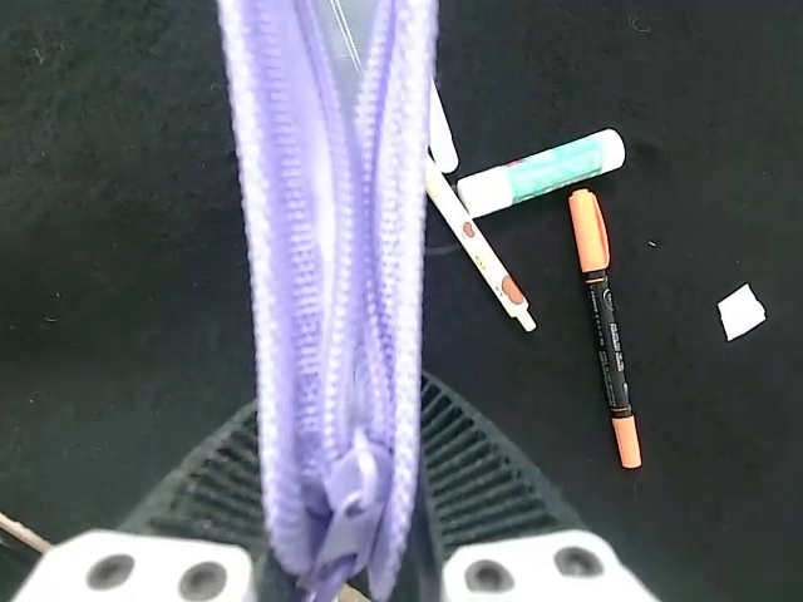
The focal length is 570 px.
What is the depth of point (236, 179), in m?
0.27
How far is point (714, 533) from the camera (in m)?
0.29
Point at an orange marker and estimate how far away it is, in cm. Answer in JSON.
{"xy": [606, 326], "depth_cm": 28.1}
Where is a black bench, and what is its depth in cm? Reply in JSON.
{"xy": [126, 188], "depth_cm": 26.2}
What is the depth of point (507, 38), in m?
0.28
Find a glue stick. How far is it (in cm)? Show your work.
Location: (541, 172)
Edge pixels: (461, 200), (624, 145)
Apparent span = sqrt((624 - 461)^2 + (200 - 145)^2) = 172 px
Real span: about 8.2 cm
Depth = focal length * real span / apparent span = 570 * 8.2 / 172 = 27.2 cm
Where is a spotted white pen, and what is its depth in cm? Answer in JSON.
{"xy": [482, 257], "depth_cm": 27.4}
